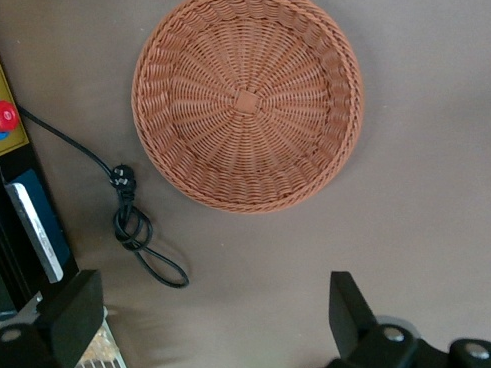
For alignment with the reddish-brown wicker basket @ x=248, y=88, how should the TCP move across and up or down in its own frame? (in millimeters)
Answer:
Right by 15 mm / up by 78 mm.
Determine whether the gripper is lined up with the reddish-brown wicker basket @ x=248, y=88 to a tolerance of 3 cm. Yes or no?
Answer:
No.
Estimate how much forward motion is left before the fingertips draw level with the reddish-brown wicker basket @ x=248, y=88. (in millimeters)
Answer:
373 mm.
